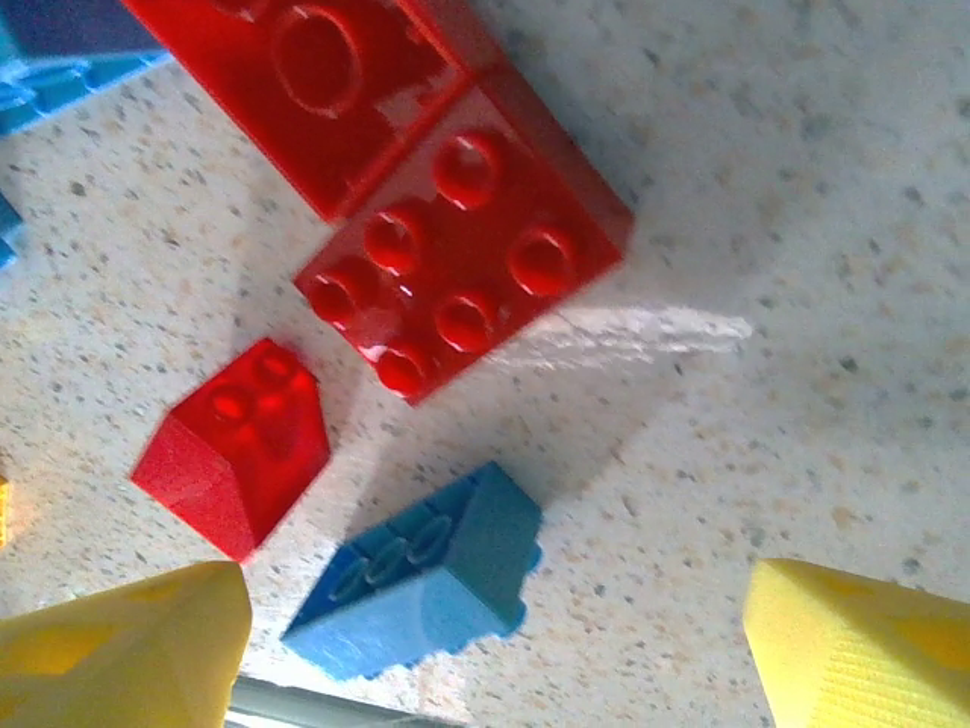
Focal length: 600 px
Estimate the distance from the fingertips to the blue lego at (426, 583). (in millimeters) About 26 mm.
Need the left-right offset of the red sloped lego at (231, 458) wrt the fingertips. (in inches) Left: 2.0 in.
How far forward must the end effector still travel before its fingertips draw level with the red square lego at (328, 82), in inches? About 0.8 in.
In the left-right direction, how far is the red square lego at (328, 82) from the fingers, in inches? Left: 0.9 in.
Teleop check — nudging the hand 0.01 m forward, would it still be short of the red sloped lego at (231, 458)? Yes.
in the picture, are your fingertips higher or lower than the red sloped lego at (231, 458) Lower.
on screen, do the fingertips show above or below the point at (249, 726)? Above.
